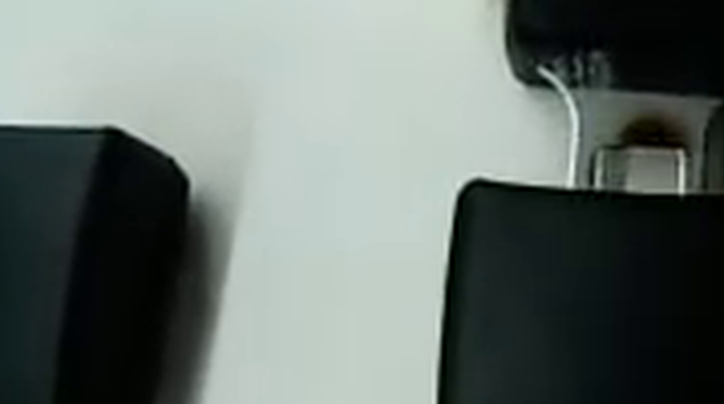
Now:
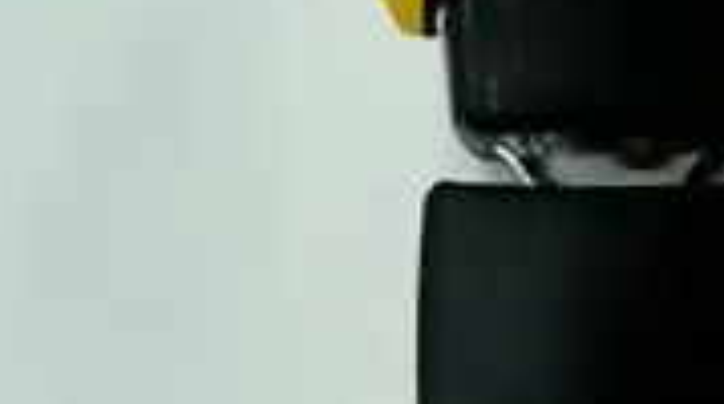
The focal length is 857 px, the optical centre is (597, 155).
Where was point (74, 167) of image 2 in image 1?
out of view
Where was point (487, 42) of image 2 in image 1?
moved
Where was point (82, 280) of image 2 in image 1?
out of view
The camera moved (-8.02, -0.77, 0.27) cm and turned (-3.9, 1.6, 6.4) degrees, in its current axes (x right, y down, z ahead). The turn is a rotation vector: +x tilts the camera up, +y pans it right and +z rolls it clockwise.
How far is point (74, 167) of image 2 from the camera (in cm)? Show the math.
Same point in image 1: out of view, so can't triangulate
Depth by eye: about 15.0 cm
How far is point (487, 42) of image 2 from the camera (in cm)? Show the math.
Same point in image 1: it moved, so can't triangulate
Depth by eye: about 12.9 cm
